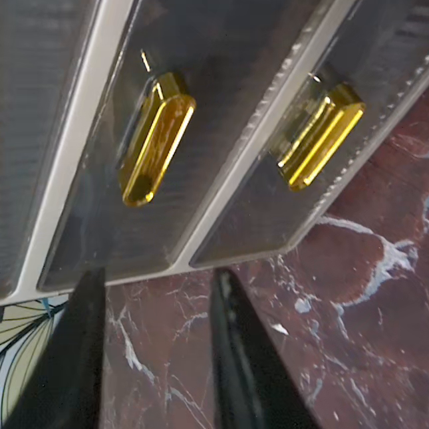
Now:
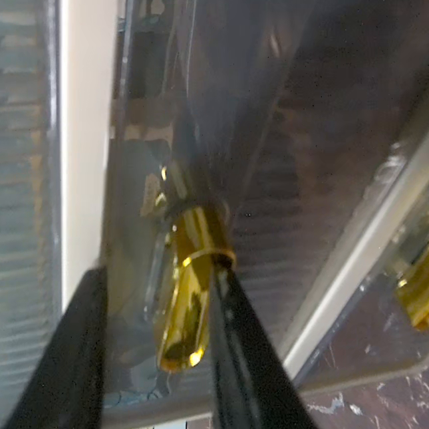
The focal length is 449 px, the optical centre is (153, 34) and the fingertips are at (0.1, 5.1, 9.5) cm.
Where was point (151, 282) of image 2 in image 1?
[124, 138]
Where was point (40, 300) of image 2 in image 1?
[45, 133]
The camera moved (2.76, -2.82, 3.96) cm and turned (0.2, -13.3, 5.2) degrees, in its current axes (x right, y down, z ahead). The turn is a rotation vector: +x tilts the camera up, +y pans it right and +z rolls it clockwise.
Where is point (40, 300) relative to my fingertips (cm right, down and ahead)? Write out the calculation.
Match in image 1: (45, 133)
Lens distortion: small
With the camera's turn undone = (45, 133) rotated by (-0.2, 13.3, -5.2) degrees = (160, 137)
Parallax in y = 137 - 300 = -163 px
Pixels from centre = 137 - 34 = 103 px
Depth = (focal length * move down - pixels from centre * move ahead) / parallax = (449 * (-2.82) - 103 * 3.96) / (-163) = (-1266.18 - 407.88) / (-163) = -1674.06 / (-163) = 10.3 cm
Right of the camera ≈ -2.6 cm
Down from the camera ≈ 5.7 cm
From the fingertips = (right, down, depth) - fingertips = (-2.6, 5.7, 10.3) - (0.1, 5.1, 9.5) = (-2.7, 0.6, 0.8) cm
Is that point where the fingertips would close? maybe
